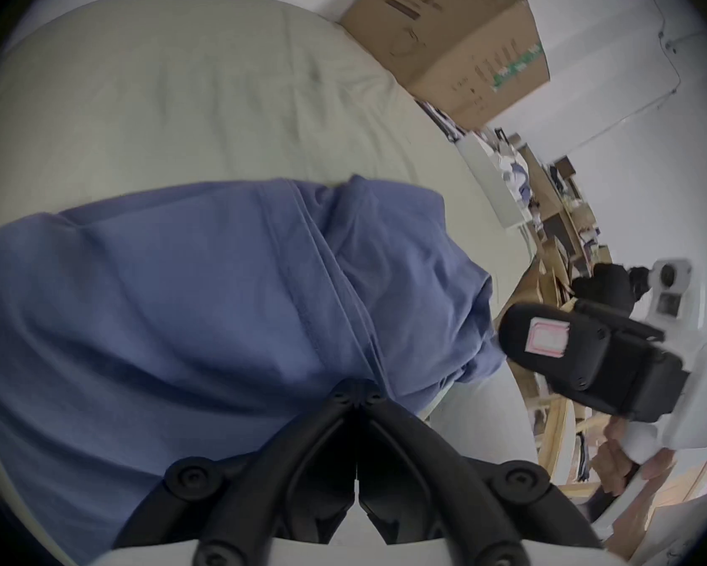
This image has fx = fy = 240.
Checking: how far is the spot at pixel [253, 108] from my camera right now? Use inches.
6.7 inches
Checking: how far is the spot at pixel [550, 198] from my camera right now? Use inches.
43.6 inches
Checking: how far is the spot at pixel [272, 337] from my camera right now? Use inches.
4.7 inches
